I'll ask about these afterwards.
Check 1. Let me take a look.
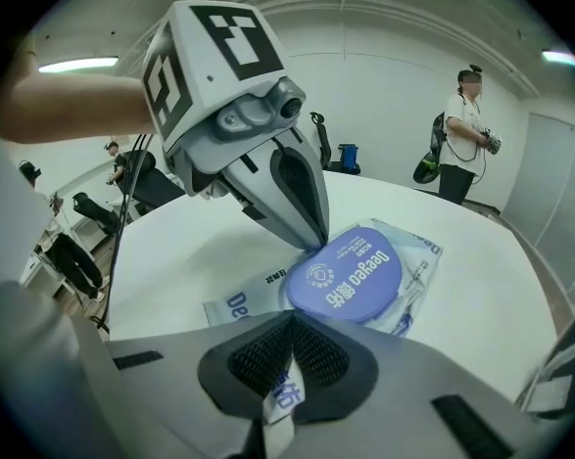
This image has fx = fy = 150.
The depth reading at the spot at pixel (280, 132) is 4.1 inches.
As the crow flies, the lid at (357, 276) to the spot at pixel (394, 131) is 112.6 inches.
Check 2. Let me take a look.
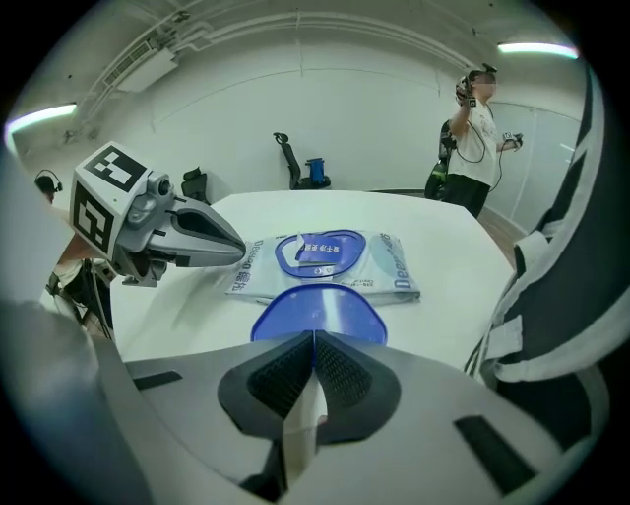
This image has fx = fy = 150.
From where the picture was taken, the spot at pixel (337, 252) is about 6.5 inches away.
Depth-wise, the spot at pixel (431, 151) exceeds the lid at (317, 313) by 81.8 inches.
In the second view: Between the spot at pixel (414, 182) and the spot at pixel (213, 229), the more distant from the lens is the spot at pixel (414, 182).
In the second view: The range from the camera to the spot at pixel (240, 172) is 84.6 inches.
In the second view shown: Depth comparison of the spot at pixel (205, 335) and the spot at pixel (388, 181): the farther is the spot at pixel (388, 181).
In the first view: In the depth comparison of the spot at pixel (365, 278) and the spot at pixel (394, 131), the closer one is the spot at pixel (365, 278).
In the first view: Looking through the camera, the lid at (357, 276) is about 4.3 inches away.
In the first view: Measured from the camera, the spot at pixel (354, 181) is 14.4 inches away.
